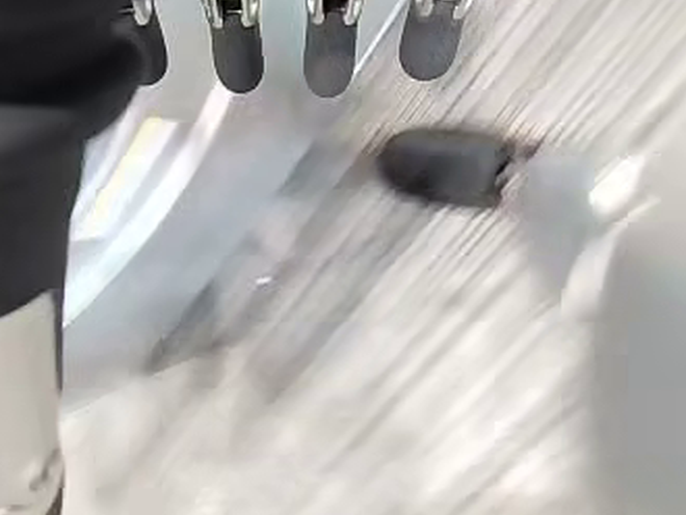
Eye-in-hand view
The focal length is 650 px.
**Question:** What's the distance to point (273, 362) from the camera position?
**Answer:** ~61.0 centimeters.

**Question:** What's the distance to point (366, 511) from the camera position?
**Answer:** ~59.5 centimeters.

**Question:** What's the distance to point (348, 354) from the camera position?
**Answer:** ~58.7 centimeters.

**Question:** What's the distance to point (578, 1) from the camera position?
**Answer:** ~50.7 centimeters.

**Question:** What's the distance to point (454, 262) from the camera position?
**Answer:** ~55.0 centimeters.

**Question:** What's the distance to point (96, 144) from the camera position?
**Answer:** ~31.6 centimeters.

